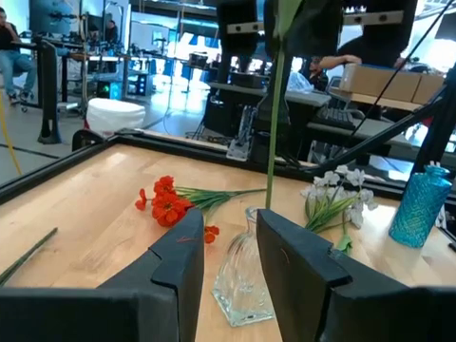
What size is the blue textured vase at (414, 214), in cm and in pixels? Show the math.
Real size ≈ 13.8 cm
Endpoints: (401, 242), (438, 167)
Size in the image = sqrt((438 - 401)^2 + (242 - 167)^2) = 84 px
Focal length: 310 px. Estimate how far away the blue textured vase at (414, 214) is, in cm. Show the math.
Depth = focal length * real size / size in the image = 310 * 13.8 / 84 = 50.9 cm
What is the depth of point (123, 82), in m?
4.80
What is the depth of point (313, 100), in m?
1.14
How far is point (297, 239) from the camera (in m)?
0.08
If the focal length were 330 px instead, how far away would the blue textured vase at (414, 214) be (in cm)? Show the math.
Depth = focal length * real size / size in the image = 330 * 13.8 / 84 = 54.2 cm
